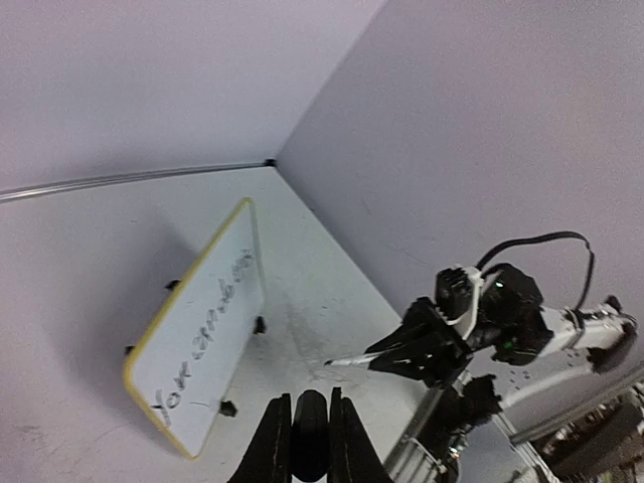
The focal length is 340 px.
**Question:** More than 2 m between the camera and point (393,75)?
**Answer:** no

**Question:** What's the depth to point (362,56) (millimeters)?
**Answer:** about 767 mm

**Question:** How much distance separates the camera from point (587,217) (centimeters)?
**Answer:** about 53.9 cm

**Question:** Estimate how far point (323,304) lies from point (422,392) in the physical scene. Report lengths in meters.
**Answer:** about 0.296 m

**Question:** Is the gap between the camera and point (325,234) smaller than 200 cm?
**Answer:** yes

